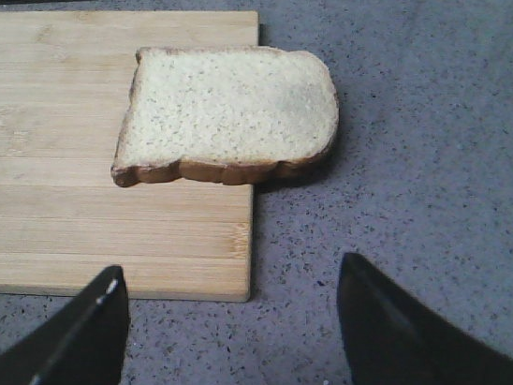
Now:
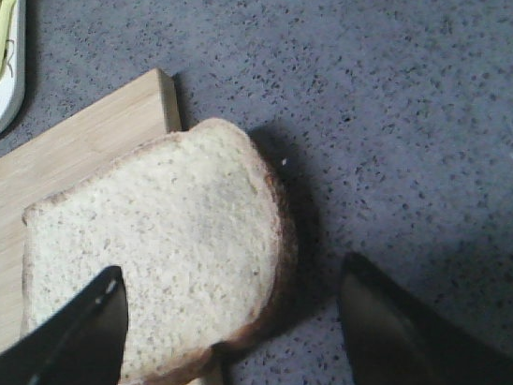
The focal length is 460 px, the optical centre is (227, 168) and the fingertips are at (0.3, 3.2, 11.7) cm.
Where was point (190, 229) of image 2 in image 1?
[276, 102]
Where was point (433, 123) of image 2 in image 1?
[422, 116]
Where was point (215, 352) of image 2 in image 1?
[276, 168]
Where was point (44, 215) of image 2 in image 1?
[157, 58]
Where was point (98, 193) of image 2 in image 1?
[209, 60]
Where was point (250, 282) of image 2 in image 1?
[311, 140]
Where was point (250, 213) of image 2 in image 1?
[320, 108]
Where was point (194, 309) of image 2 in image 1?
[270, 141]
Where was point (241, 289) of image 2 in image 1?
[304, 142]
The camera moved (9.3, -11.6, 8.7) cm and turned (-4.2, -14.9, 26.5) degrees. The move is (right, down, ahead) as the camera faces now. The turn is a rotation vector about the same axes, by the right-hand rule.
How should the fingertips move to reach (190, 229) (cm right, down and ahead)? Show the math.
Match in image 1: (276, 102)
Lens distortion: small
Without the rotation = (276, 102) rotated by (4.2, 14.9, -26.5) degrees = (354, 19)
Disparity in y = 19 - 229 = -210 px
Pixels from centre = 19 - 168 = -149 px
Depth = (focal length · move down - pixels from centre · move ahead) / disparity = (460 · (-11.6) - (-149) · 8.7) / (-210) = (-5336 - (-1296.3)) / (-210) = -4039.7 / (-210) = 19.2 cm
Right of the camera = (x - centre x) · depth / focal length = (190 - 227) · 19.2 / 460 = -1.5 cm
Down from the camera = (y - centre y) · depth / focal length = (229 - 168) · 19.2 / 460 = 2.5 cm
Offset = (right, down, depth) - fingertips = (-1.5, 2.5, 19.2) - (0.3, 3.2, 11.7) = (-1.8, -0.7, 7.5) cm
Would the fingertips close on that exact spot? no
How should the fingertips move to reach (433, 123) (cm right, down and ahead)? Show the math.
Match in image 1: (422, 116)
Lens distortion: small
Without the rotation = (422, 116) rotated by (4.2, 14.9, -26.5) degrees = (522, -55)
Disparity in y = -55 - 123 = -178 px
Pixels from centre = -55 - 168 = -223 px
Depth = (focal length · move down - pixels from centre · move ahead) / disparity = (460 · (-11.6) - (-223) · 8.7) / (-178) = (-5336 - (-1940.1)) / (-178) = -3395.9 / (-178) = 19.1 cm
Right of the camera = (x - centre x) · depth / focal length = (433 - 227) · 19.1 / 460 = 8.6 cm
Down from the camera = (y - centre y) · depth / focal length = (123 - 168) · 19.1 / 460 = -1.9 cm
Offset = (right, down, depth) - fingertips = (8.6, -1.9, 19.1) - (0.3, 3.2, 11.7) = (8.3, -5.1, 7.4) cm
Would the fingertips close on that exact spot? no
